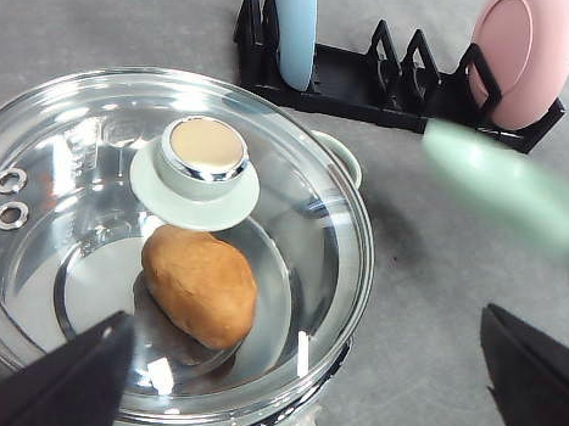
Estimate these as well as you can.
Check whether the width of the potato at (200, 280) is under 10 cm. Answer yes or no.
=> Yes.
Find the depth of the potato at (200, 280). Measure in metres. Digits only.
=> 0.347
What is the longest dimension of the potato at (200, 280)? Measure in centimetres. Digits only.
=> 8.6
